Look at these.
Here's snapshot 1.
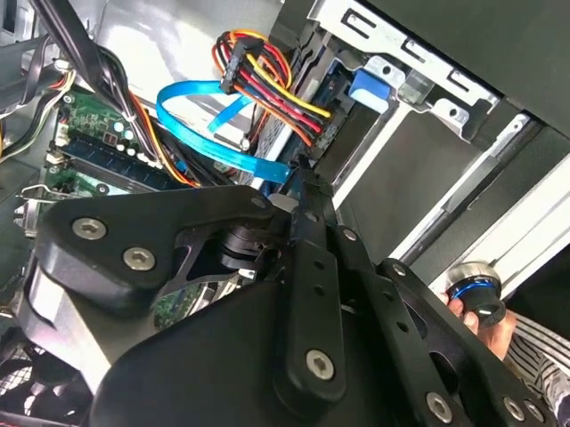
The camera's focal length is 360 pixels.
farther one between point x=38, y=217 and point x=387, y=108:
point x=38, y=217
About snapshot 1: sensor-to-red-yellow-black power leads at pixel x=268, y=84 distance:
14.9 cm
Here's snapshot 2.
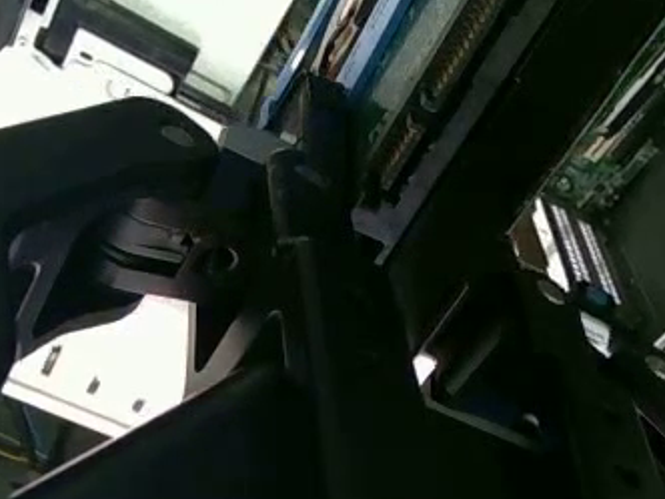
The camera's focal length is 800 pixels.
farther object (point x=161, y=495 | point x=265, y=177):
point x=265, y=177
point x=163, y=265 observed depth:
11.0 cm
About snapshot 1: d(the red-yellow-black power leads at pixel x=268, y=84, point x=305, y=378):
12.2 cm
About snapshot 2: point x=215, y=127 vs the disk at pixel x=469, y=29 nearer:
the disk at pixel x=469, y=29
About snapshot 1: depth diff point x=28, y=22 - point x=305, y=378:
19.3 cm
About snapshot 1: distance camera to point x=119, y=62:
22.5 cm
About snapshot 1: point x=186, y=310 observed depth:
32.6 cm
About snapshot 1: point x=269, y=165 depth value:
16.9 cm
